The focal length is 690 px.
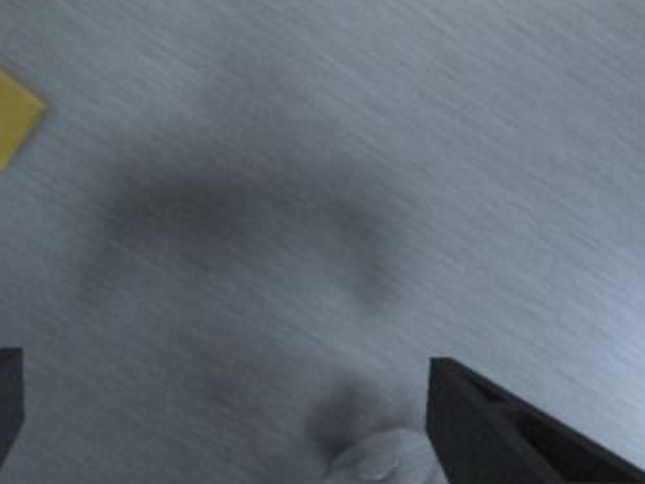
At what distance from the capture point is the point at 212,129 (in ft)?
0.571

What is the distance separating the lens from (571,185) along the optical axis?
0.617 feet

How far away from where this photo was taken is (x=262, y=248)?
18.4 centimetres

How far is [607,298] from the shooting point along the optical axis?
0.197 m

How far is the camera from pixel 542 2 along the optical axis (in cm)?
17.5

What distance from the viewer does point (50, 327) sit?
183 millimetres

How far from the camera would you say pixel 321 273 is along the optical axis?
0.187 metres

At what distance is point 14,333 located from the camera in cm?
18.2

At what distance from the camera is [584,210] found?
0.190 m
